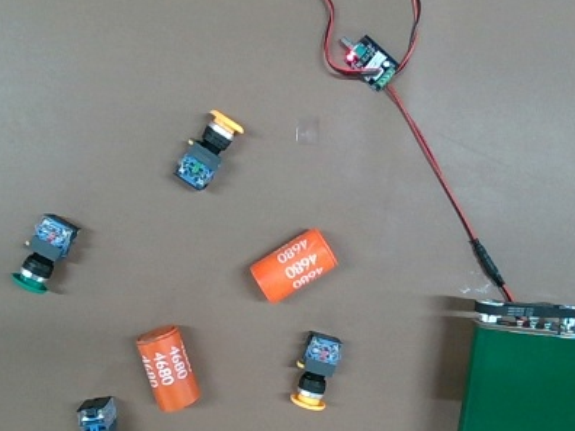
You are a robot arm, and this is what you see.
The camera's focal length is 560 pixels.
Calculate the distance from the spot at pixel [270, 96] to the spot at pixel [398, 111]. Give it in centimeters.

13.6

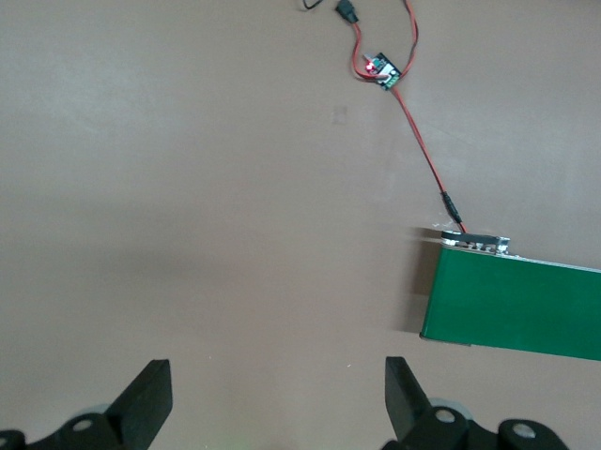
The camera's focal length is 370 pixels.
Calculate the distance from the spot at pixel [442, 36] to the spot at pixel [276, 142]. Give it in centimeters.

31.1

